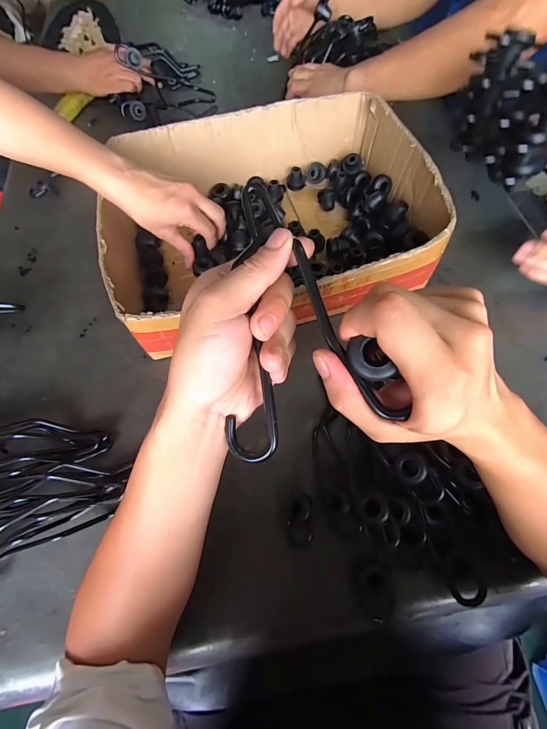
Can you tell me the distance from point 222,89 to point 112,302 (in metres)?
0.683

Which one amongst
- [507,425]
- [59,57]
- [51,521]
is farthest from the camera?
[59,57]

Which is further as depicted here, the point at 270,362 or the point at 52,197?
the point at 52,197

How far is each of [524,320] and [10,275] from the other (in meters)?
0.809

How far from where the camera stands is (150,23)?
0.883m

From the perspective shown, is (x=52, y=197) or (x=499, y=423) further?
(x=52, y=197)

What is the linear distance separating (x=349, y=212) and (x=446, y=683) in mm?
638

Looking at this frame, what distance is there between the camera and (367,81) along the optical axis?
1.726 ft

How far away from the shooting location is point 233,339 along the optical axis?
0.613 ft

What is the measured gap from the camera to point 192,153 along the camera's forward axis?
51.3cm

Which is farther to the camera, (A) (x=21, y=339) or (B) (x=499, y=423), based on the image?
(A) (x=21, y=339)

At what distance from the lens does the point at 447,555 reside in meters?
0.325

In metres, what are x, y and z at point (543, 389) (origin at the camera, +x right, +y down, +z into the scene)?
(0.351, 0.032, 0.426)

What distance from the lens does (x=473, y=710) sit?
36.6 centimetres

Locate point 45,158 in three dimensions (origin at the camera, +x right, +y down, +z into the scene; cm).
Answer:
(-28.1, -25.3, 40.3)

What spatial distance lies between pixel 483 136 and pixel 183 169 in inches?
16.63

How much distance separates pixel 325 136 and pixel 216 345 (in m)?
0.531

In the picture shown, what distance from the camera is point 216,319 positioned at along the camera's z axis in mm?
183

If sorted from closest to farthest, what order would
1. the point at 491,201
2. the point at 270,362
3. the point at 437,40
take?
the point at 270,362 → the point at 437,40 → the point at 491,201

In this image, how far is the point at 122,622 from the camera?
0.810 feet

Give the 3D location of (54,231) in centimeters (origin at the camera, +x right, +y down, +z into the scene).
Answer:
(-39.3, -23.8, 58.8)

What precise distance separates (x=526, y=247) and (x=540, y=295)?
10.7cm

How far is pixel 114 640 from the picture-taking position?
24.7 centimetres
